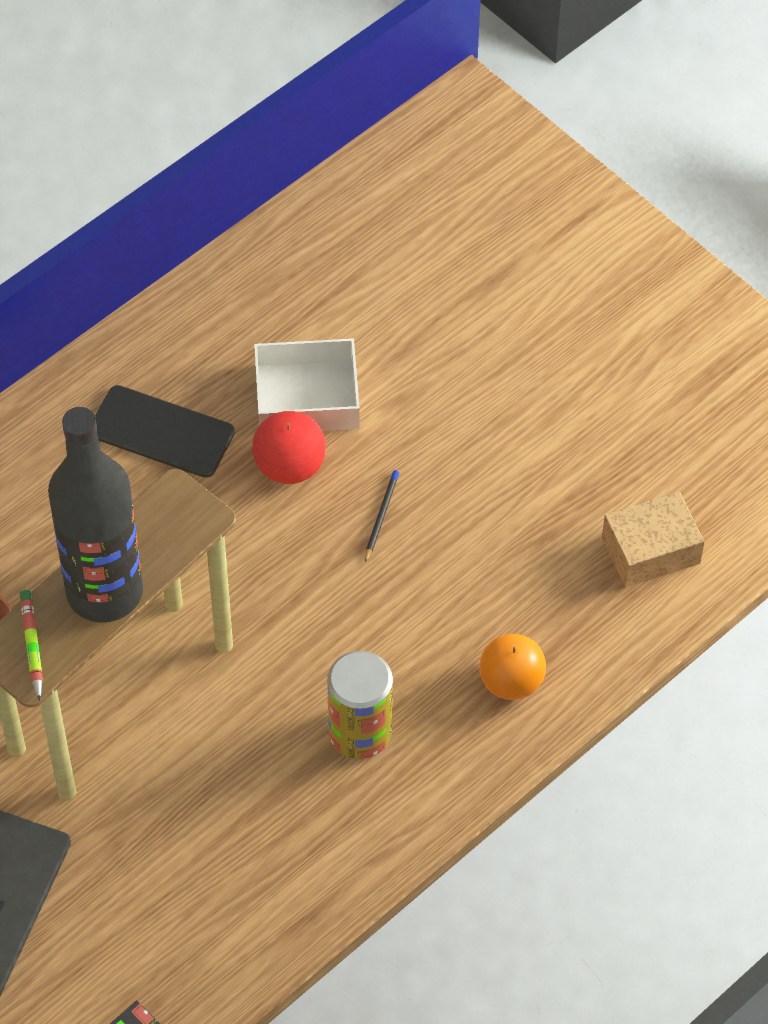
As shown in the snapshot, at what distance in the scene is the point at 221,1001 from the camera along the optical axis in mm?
2911

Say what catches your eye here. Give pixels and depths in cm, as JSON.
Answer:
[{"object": "tray", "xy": [309, 381], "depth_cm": 329.4}, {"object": "bottle", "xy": [94, 525], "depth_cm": 270.8}]

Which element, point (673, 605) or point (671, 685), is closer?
point (673, 605)

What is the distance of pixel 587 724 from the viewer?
3074mm

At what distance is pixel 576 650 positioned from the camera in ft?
10.24

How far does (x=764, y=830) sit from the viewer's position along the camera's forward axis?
152.89 inches

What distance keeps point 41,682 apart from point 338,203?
0.85 m

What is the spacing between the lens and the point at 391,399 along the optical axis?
3286 millimetres

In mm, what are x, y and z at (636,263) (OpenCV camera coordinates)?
(291, -286, 3386)

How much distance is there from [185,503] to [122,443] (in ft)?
1.08

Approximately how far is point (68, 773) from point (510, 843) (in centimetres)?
103.2

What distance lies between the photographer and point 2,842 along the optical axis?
9.800ft

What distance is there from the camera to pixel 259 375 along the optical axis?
3298mm

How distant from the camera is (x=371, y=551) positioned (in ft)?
10.42

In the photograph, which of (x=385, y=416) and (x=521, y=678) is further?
(x=385, y=416)

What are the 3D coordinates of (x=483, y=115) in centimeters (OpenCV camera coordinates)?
(11.8, -47.2, 349.8)

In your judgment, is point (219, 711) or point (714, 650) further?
point (714, 650)

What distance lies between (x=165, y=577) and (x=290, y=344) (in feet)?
1.55
